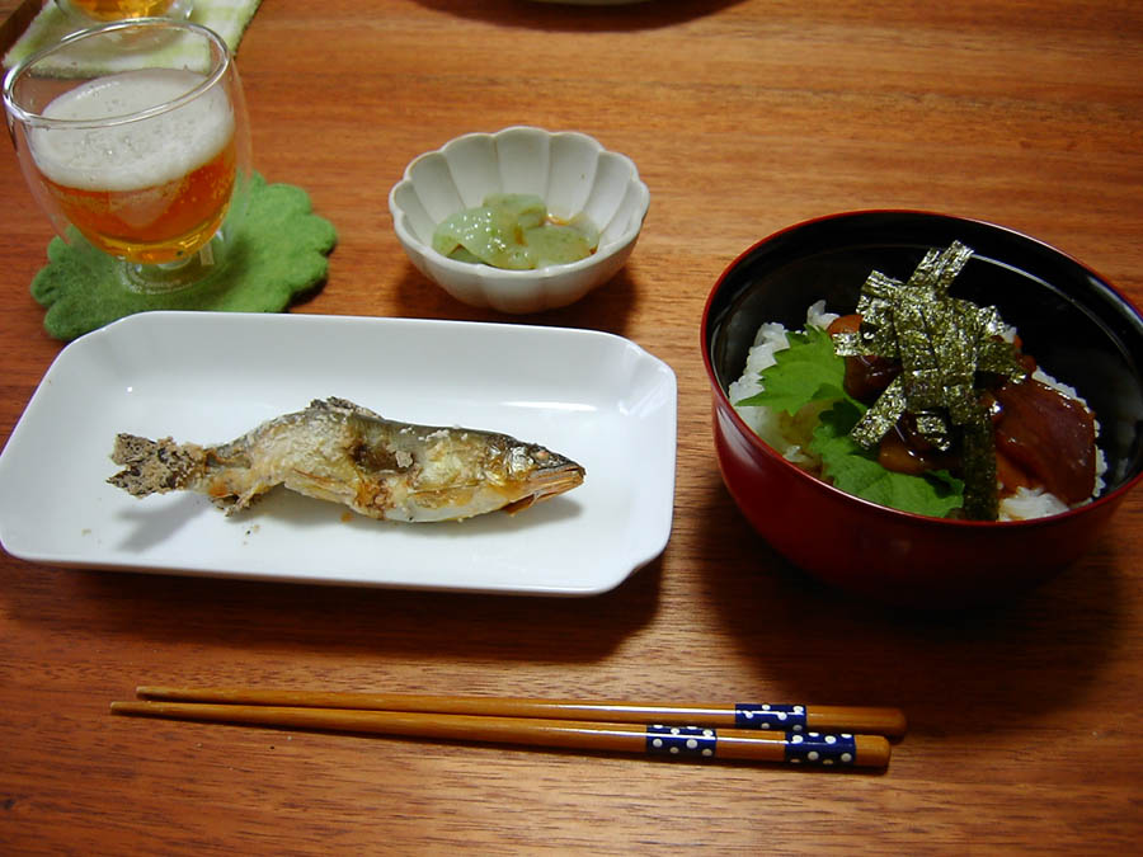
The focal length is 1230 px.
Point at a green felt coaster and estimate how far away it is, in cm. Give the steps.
Location: (230, 287)
Edge pixels: (40, 302), (337, 239)
Span in the image = √((337 − 40)² + (302 − 239)²) = 304 px
True span ≈ 11.8 cm
Depth = focal length × true span / span in the image = 1230 × 11.8 / 304 = 47.7 cm
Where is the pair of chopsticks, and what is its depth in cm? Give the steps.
Location: (555, 724)
Edge pixels: (117, 705), (898, 737)
Span in the image = √((898 − 117)² + (737 − 705)²) = 782 px
True span ≈ 21.4 cm
Depth = focal length × true span / span in the image = 1230 × 21.4 / 782 = 33.7 cm
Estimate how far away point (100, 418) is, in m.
0.416
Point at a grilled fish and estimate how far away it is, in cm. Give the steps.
Location: (354, 466)
Edge pixels: (114, 458), (583, 474)
Span in the image = √((583 − 114)² + (474 − 458)²) = 469 px
True span ≈ 14.4 cm
Depth = focal length × true span / span in the image = 1230 × 14.4 / 469 = 37.8 cm
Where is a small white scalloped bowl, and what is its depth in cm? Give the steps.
Location: (521, 172)
Edge pixels: (391, 212), (648, 205)
Span in the image = √((648 − 391)² + (212 − 205)²) = 257 px
True span ≈ 10.1 cm
Depth = focal length × true span / span in the image = 1230 × 10.1 / 257 = 48.3 cm
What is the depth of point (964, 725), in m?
0.338
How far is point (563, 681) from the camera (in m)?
0.350
